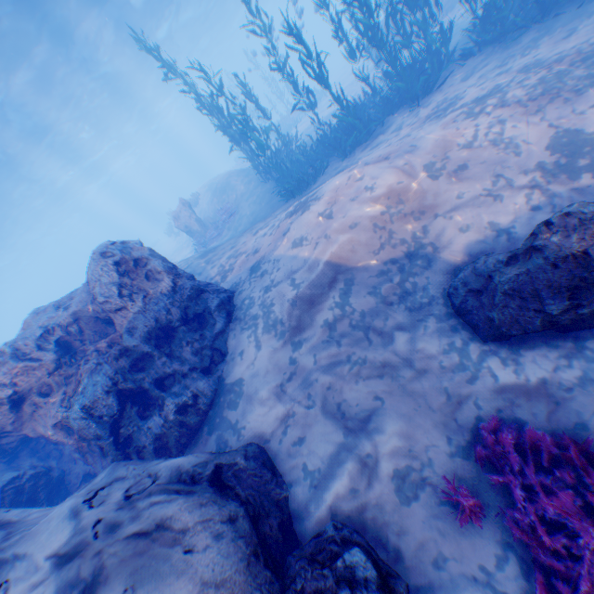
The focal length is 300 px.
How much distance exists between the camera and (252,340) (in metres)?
5.74

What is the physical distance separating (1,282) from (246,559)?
67.8 metres

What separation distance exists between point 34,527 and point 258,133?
13877 millimetres

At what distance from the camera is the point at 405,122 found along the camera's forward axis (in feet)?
31.5

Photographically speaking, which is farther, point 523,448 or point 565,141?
point 565,141

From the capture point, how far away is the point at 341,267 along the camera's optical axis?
5723mm

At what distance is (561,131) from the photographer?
5125 mm

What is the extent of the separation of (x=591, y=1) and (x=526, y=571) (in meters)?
11.2

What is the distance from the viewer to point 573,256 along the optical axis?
3.05m

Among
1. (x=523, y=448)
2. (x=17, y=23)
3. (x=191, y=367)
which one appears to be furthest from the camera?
(x=17, y=23)

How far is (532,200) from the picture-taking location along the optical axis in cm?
491

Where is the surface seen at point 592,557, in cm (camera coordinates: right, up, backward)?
(259, -228, -260)

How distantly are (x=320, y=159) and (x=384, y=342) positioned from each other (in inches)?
404

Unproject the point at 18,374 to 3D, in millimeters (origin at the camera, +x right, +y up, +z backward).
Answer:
(-5260, -1462, -5602)

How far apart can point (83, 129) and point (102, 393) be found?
34.1 m

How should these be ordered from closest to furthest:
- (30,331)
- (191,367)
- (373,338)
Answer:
(373,338)
(191,367)
(30,331)

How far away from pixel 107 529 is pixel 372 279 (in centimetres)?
487

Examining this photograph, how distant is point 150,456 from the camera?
5094 millimetres

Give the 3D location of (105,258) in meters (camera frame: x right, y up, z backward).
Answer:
(-4.09, 0.82, -6.33)

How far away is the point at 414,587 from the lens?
317cm

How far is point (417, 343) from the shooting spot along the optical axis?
181 inches

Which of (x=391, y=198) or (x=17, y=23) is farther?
(x=17, y=23)
